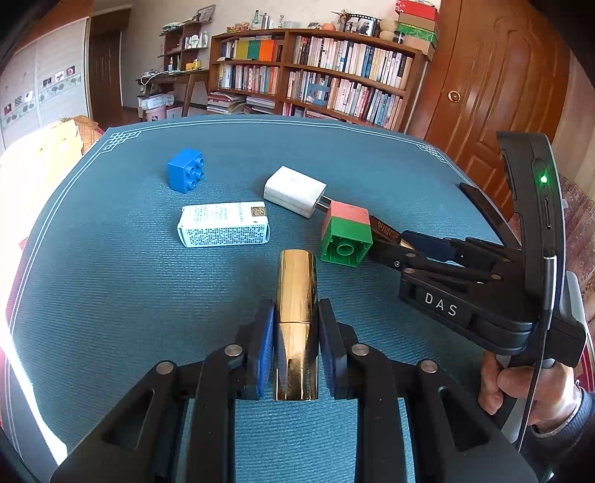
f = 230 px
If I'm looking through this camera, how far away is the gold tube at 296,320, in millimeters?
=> 104 millimeters.
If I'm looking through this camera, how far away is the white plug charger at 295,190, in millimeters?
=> 194 millimeters.
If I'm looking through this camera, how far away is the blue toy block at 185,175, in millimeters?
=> 183 millimeters.
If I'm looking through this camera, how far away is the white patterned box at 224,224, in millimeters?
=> 153 millimeters.
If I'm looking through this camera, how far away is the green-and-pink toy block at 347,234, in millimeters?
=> 156 millimeters.
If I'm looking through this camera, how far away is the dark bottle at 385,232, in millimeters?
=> 178 millimeters.
